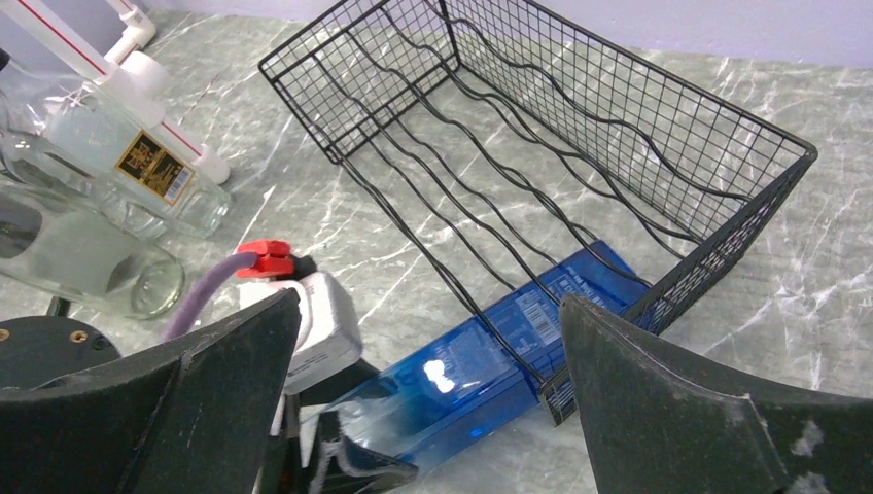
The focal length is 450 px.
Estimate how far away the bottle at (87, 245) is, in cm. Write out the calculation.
Real size ≈ 9.0 cm
Opposite edges: (68, 299), (99, 213)
Apparent size = √((99 − 68)² + (299 − 213)²) = 91 px
Depth = focal length × real size / apparent size = 450 × 9.0 / 91 = 44.5 cm
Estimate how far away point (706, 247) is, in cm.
24.8
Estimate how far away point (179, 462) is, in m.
0.084
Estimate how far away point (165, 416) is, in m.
0.080
